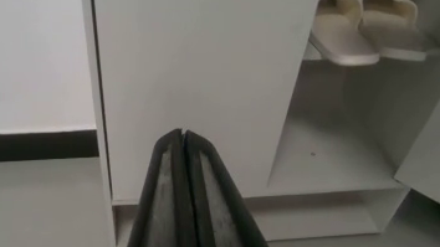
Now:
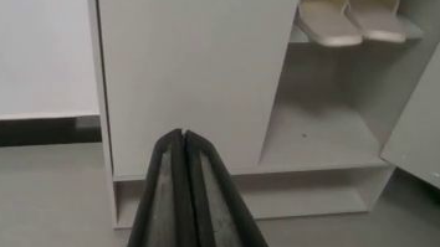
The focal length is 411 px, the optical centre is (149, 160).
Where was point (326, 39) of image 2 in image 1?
[340, 57]
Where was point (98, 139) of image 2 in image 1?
[95, 153]
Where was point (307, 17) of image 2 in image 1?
[319, 33]
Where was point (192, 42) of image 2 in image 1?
[197, 63]
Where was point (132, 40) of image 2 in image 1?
[132, 61]
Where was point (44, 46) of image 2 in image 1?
[39, 59]
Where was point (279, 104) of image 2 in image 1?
[289, 121]
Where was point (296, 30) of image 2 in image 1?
[307, 46]
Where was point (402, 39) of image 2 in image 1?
[422, 57]
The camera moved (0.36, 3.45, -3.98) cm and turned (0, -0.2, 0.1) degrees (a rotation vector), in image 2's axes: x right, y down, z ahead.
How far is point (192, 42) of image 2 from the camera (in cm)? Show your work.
Same point in image 1: (197, 63)
Lens distortion: small
With the camera's turn undone = (197, 63) rotated by (0, 0.2, -0.1) degrees = (198, 63)
Disparity in y = 63 - 42 = 21 px
Pixels from centre = 63 - 160 = -97 px
Depth = (focal length * move down - pixels from centre * move ahead) / disparity = (411 * 3.45 - (-97) * (-3.98)) / 21 = (1417.95 - 386.06) / 21 = 1031.89 / 21 = 49.1 cm
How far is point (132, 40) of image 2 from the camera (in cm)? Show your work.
Same point in image 1: (132, 61)
Lens distortion: small
With the camera's turn undone = (132, 61) rotated by (0, 0.2, -0.1) degrees = (133, 61)
Disparity in y = 61 - 40 = 21 px
Pixels from centre = 61 - 160 = -99 px
Depth = (focal length * move down - pixels from centre * move ahead) / disparity = (411 * 3.45 - (-99) * (-3.98)) / 21 = (1417.95 - 394.02) / 21 = 1023.93 / 21 = 48.8 cm
